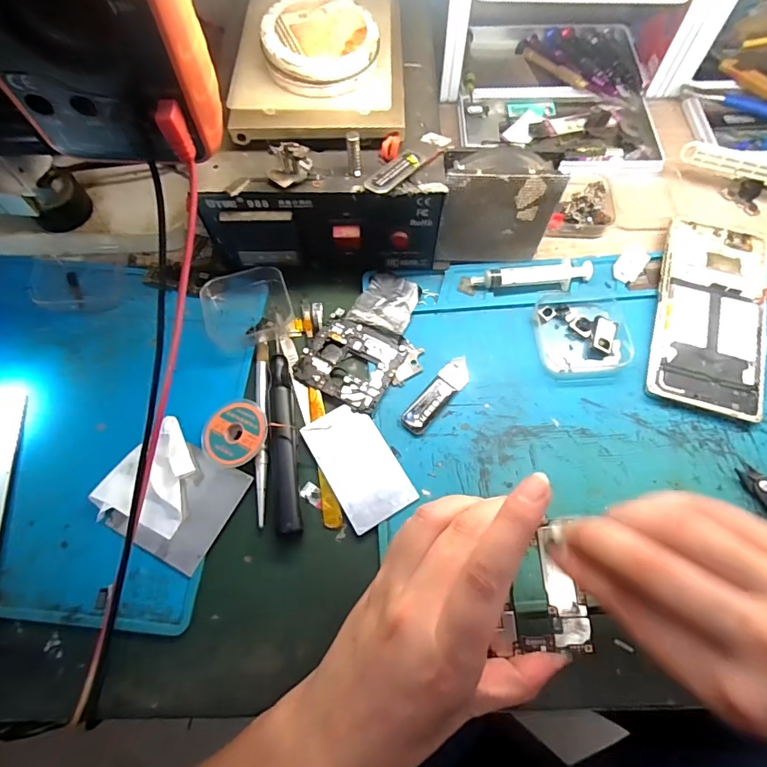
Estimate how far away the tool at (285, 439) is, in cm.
30.3
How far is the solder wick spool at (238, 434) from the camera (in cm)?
29.9
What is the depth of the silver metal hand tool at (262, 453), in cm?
30.5
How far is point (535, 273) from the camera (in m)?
0.340
